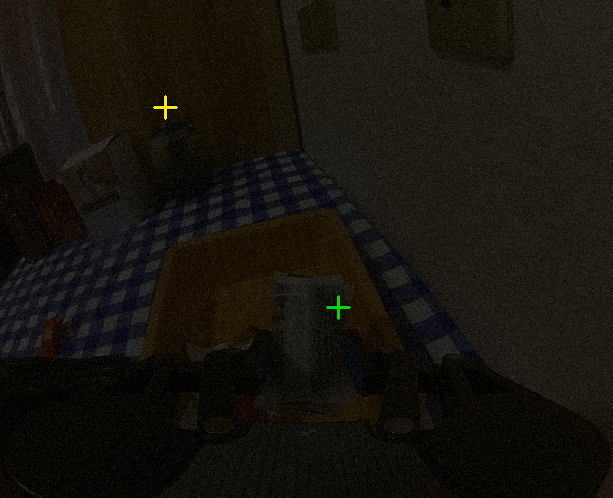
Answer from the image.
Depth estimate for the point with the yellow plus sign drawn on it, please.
61.4 cm
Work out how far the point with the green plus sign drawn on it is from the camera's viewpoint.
15.2 cm
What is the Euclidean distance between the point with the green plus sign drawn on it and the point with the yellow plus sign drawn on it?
67.9 cm
